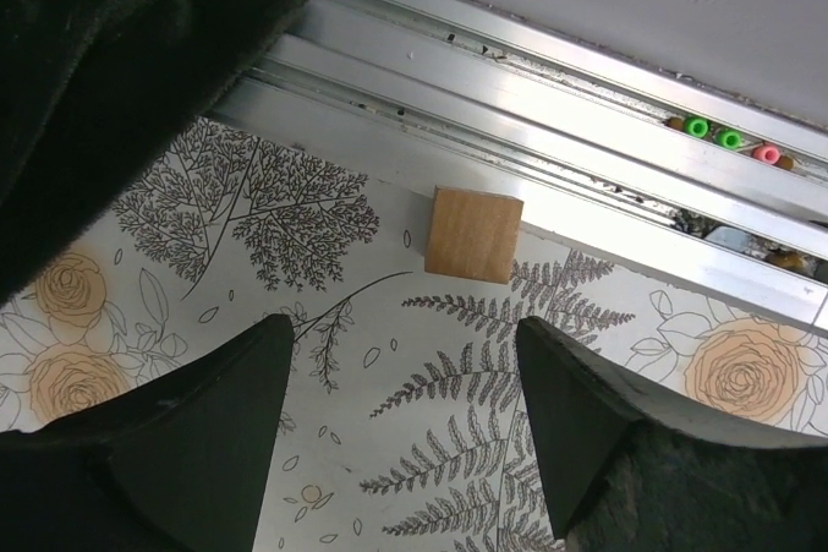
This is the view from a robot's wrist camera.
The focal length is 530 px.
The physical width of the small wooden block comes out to 25 millimetres.
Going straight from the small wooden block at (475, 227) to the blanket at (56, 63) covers 135 millimetres.
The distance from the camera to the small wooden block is 153 millimetres.
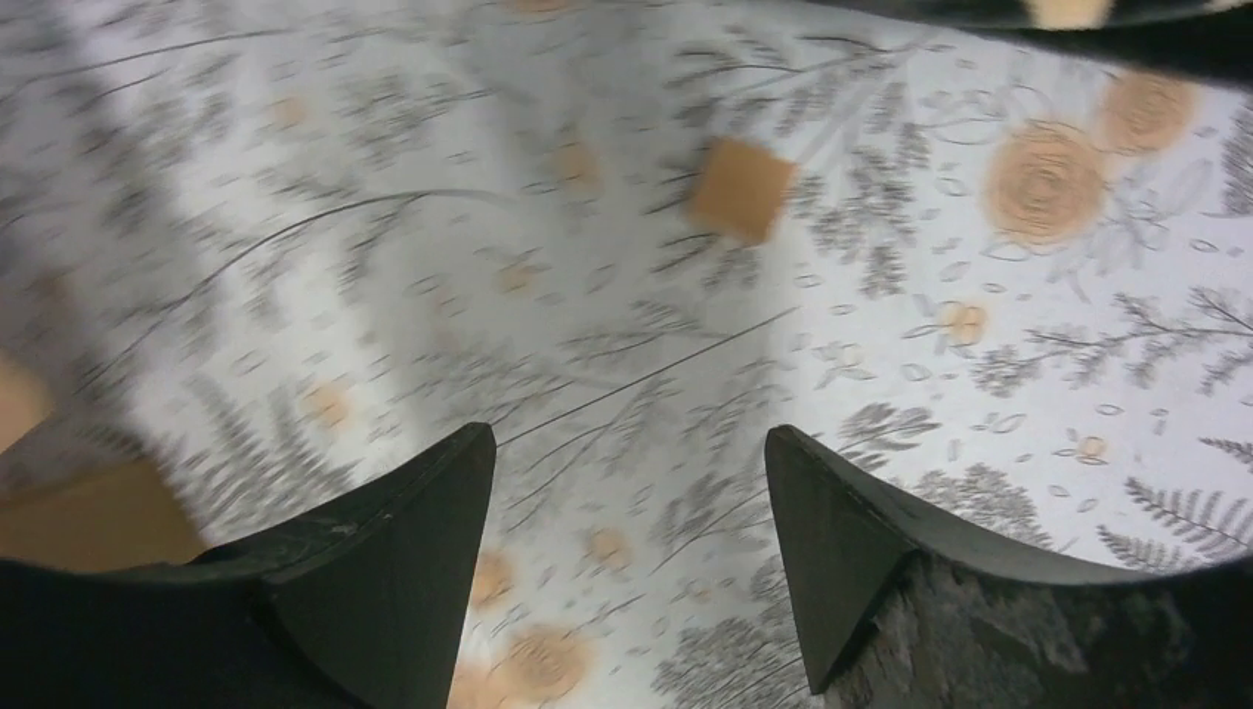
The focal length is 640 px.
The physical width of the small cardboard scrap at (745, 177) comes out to 29 millimetres.
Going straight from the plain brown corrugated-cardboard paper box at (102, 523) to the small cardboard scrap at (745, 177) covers 224 millimetres.
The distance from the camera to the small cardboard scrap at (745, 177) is 203 millimetres.
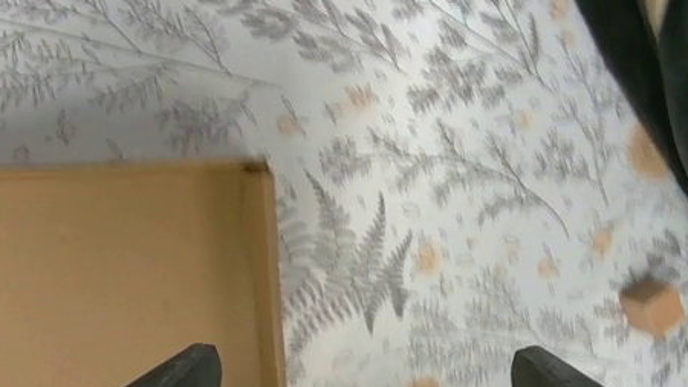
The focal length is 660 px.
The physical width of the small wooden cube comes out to 33 millimetres.
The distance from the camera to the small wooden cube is 400 millimetres.
